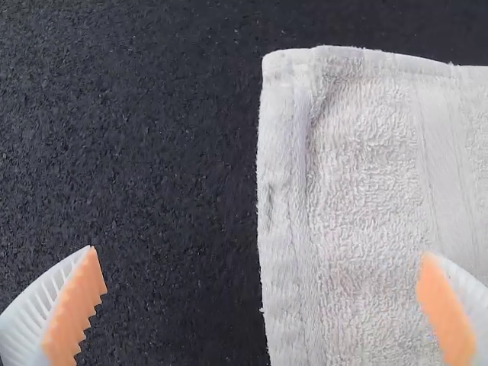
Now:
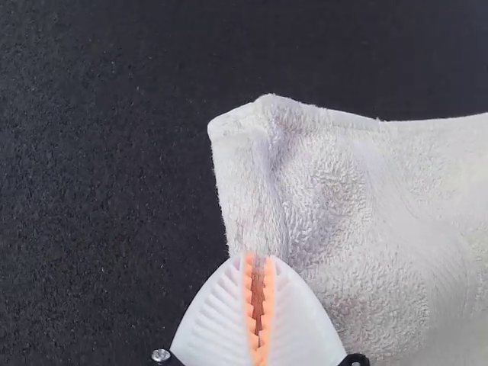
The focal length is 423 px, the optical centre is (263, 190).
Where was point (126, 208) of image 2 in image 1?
[240, 210]
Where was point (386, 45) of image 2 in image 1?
out of view
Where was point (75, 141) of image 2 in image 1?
[181, 117]
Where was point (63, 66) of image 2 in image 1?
[172, 24]
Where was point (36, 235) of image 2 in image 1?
[115, 228]
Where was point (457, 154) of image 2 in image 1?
out of view
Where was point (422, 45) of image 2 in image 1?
out of view
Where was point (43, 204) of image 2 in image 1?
[130, 191]
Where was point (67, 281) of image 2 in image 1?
[149, 291]
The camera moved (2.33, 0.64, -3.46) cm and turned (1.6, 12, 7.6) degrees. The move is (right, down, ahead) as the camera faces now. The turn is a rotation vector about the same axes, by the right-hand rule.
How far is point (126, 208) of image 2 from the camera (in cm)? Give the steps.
Same point in image 1: (240, 210)
Lens distortion: too large to triangulate
Estimated depth ≈ 17.8 cm
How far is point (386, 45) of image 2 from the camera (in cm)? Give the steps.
Same point in image 1: out of view, so can't triangulate
Estimated depth ≈ 23.4 cm
